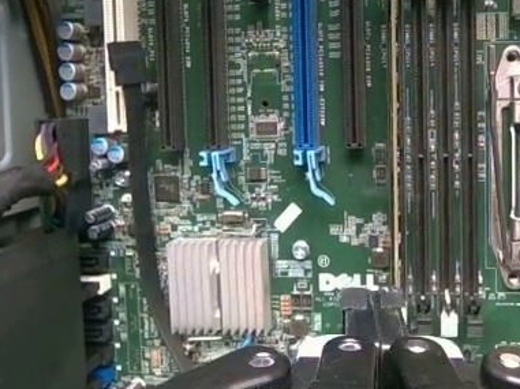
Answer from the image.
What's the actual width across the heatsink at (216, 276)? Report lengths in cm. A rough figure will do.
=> roughly 5 centimetres
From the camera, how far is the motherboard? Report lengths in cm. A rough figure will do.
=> roughly 23 centimetres
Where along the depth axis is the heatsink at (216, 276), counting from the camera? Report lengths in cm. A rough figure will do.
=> roughly 24 centimetres
